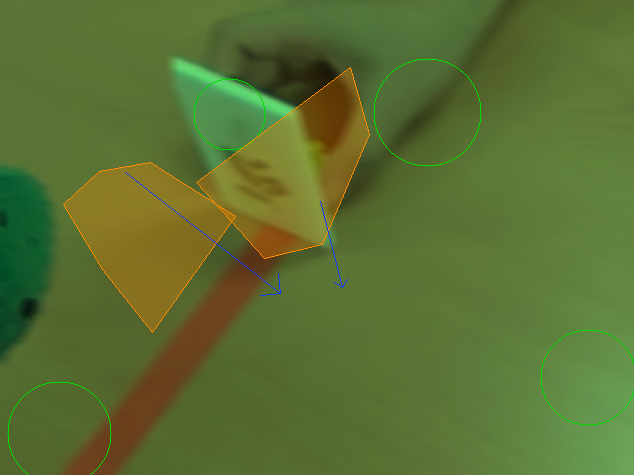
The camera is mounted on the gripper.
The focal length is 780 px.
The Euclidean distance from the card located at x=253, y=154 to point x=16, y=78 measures 8.2 inches.
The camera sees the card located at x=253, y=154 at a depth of 13.8 inches.
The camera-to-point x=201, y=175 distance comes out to 16.8 inches.
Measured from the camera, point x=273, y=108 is 12.4 inches away.
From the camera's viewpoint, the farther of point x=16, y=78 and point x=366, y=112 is point x=16, y=78.
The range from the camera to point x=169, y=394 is 14.3 inches.
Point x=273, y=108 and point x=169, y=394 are 5.5 inches apart.
